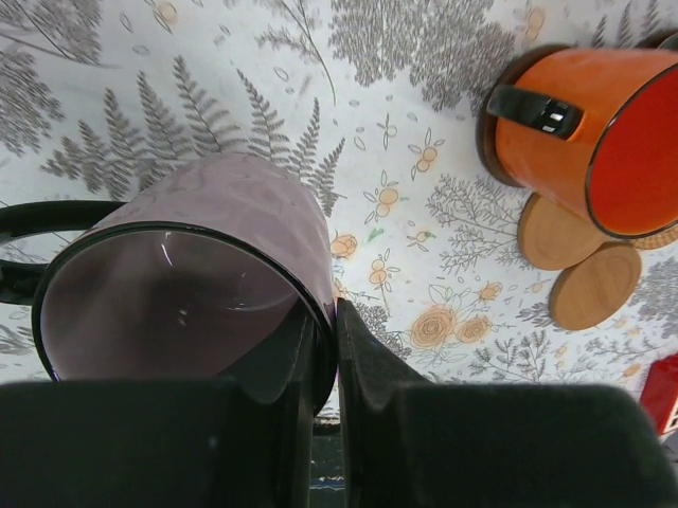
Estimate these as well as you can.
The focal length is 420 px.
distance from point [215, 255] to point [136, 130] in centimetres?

I'd say 8.2 centimetres.

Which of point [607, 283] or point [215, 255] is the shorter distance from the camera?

point [215, 255]

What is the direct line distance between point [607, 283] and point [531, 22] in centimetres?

approx 24.0 centimetres

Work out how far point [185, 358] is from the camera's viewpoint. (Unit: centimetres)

About 16.6 centimetres.

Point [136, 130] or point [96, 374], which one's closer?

That would be point [96, 374].

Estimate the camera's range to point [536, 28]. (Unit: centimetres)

Point [536, 28] sits about 24.2 centimetres away.

